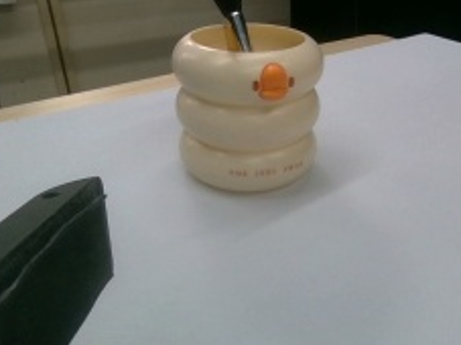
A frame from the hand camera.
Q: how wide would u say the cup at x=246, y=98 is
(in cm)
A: A grasp on the cup at x=246, y=98 requires a jaw opening of about 9.5 centimeters.
